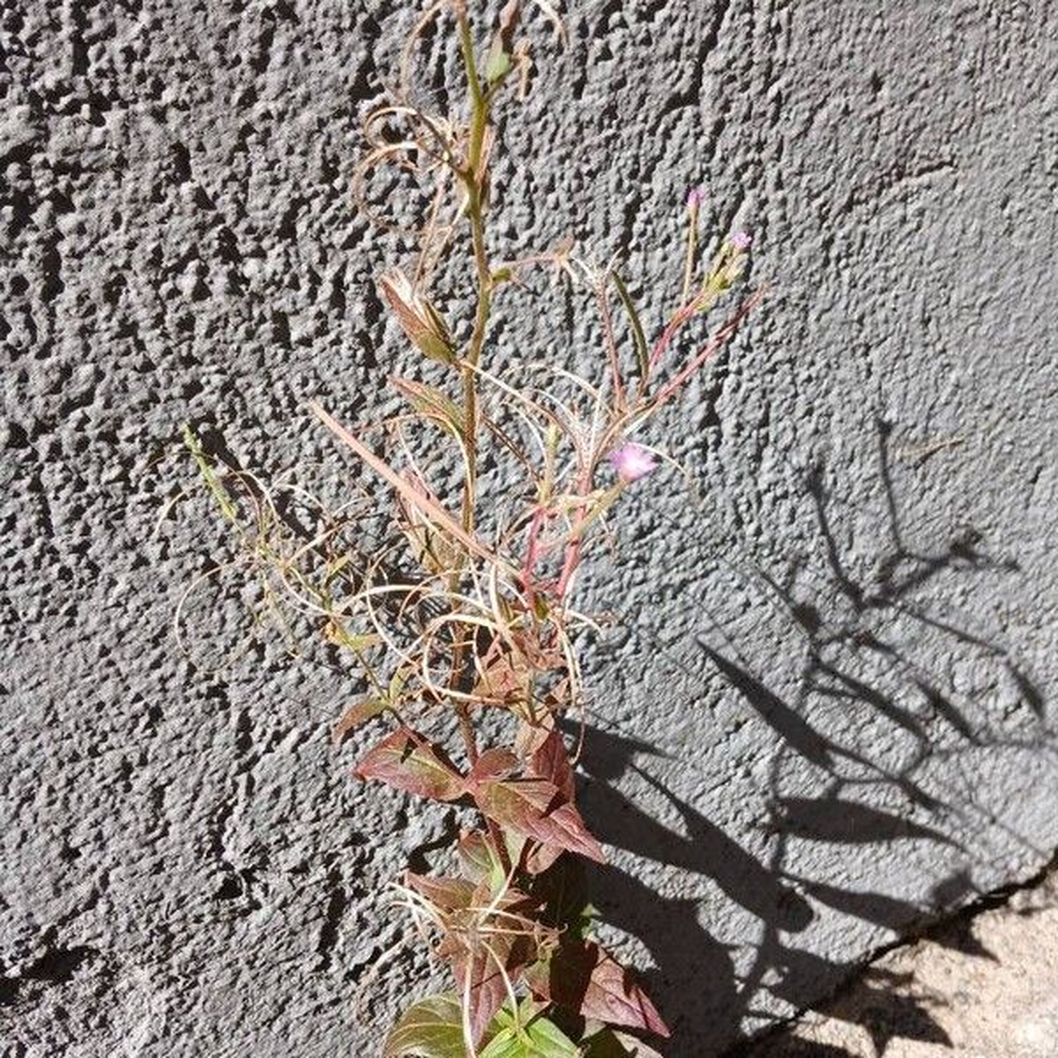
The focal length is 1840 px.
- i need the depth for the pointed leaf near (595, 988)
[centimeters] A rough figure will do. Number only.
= 59
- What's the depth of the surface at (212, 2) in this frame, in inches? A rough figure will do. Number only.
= 19
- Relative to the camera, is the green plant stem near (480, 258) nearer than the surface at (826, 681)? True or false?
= True
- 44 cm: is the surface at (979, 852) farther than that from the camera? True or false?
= True
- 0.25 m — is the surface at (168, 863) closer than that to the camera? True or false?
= False
